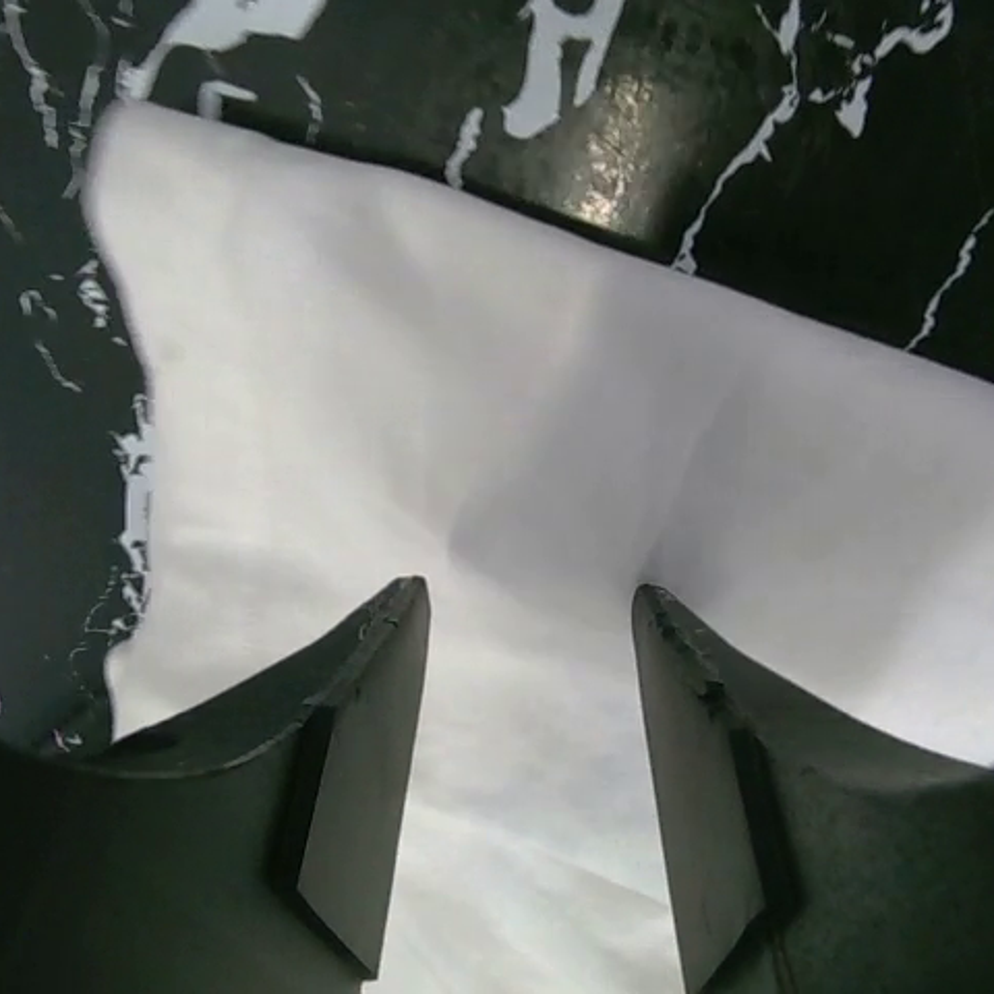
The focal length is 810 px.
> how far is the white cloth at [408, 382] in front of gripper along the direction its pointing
29mm
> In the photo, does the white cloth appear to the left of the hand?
yes
